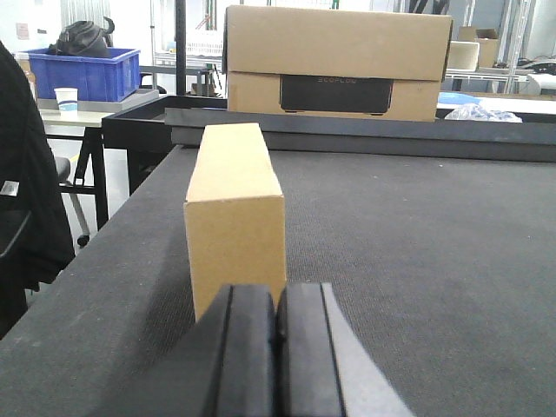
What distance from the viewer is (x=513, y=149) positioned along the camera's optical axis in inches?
37.88

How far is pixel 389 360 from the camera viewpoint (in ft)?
1.12

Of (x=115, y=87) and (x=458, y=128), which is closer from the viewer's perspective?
(x=458, y=128)

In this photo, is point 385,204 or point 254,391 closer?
point 254,391

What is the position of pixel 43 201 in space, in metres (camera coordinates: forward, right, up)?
(0.989, -0.522, -0.028)

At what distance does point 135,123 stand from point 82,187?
31.4cm

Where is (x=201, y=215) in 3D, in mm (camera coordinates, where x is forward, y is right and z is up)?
(231, -37, -14)

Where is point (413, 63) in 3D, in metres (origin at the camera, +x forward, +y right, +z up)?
(0.936, 0.312, 0.274)

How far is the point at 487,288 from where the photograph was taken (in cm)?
44.8

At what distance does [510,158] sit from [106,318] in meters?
0.92

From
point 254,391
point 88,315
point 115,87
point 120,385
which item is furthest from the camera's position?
point 115,87

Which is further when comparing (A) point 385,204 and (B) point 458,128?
(B) point 458,128

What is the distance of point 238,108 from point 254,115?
49mm

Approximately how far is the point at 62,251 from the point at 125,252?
641 millimetres

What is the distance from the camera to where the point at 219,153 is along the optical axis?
1.057 feet

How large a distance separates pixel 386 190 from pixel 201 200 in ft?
1.83

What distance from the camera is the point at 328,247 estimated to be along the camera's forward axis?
52.2 cm

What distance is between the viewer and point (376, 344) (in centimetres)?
35.7

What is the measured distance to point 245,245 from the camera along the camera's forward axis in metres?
0.24

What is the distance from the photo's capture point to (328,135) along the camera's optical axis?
951mm

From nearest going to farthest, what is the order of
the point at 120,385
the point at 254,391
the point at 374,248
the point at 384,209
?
the point at 254,391
the point at 120,385
the point at 374,248
the point at 384,209

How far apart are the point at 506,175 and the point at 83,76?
4.492 ft

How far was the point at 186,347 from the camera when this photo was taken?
85mm
